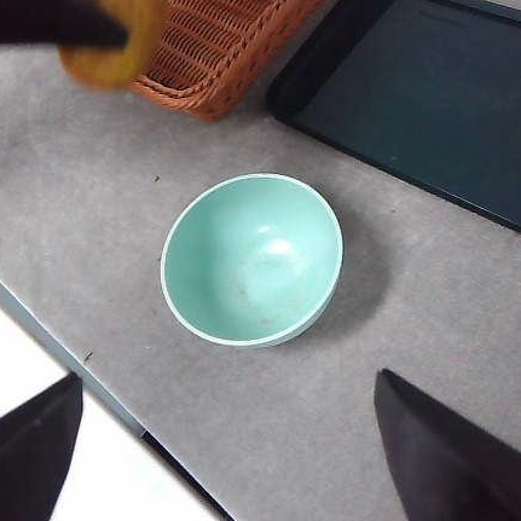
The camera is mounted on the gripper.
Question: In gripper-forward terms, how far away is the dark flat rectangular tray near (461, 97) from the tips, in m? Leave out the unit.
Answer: 0.313

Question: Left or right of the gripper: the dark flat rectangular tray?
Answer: right

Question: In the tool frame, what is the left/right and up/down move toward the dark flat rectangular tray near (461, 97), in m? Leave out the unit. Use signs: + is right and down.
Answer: 0.171, -0.037

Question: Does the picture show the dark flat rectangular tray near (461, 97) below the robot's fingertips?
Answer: no

